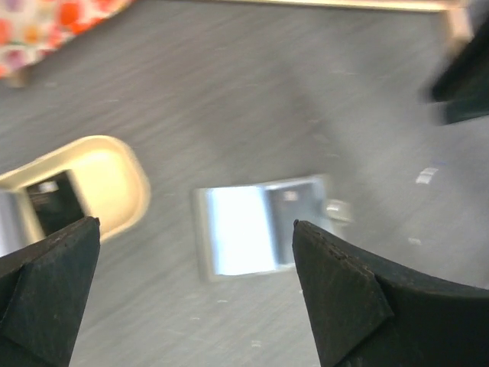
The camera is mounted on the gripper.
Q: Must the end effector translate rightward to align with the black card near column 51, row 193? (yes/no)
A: No.
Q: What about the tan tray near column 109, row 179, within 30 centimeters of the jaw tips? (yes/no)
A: Yes.
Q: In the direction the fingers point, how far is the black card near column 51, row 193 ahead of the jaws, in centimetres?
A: Roughly 14.3 centimeters.
